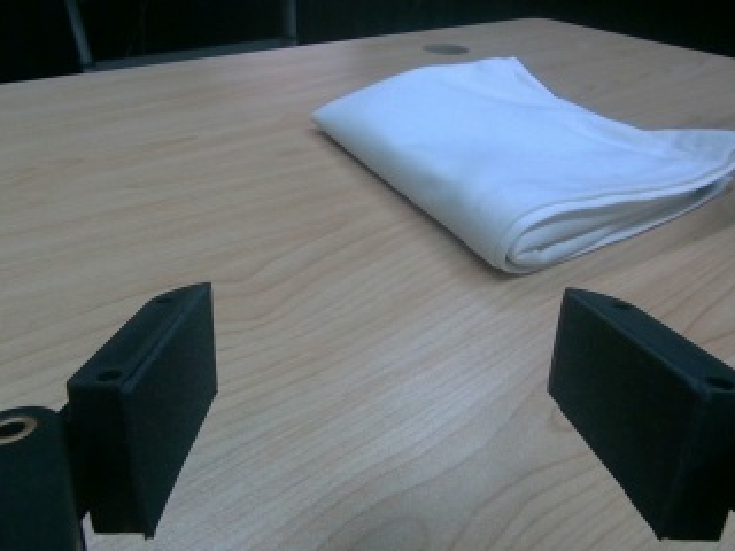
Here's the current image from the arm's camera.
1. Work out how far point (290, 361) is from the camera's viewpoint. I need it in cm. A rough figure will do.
Roughly 17 centimetres from the viewpoint.
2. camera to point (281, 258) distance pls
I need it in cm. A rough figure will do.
22 centimetres or so.
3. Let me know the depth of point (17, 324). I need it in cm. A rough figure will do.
Approximately 18 centimetres.
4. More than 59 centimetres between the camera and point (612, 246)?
No.
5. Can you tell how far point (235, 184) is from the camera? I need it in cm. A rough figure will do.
Point (235, 184) sits about 27 centimetres away.
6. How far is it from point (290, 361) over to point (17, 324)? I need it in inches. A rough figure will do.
Straight line: 4 inches.
